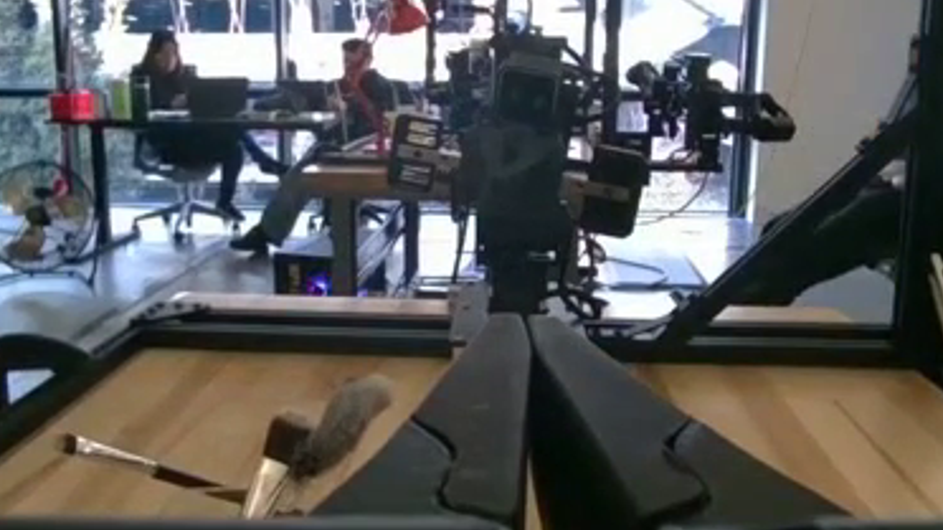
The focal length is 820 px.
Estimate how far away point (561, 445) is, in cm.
8.4
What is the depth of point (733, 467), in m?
0.066
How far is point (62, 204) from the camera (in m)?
4.090
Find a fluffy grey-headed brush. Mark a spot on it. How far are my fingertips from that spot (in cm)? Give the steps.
Where the fingertips would meet: at (530, 357), depth ≈ 11.0 cm
Fluffy grey-headed brush: at (361, 399), depth ≈ 37.7 cm
Ahead = object depth - fingertip depth = 37.7 - 11.0 = 26.7 cm
Right of the fingertips ≈ -5.3 cm
Down from the fingertips ≈ 6.6 cm
Distance = sqrt(ahead^2 + right^2 + down^2) = sqrt(26.7^2 + (-5.3)^2 + 6.6^2) = 28.0 cm
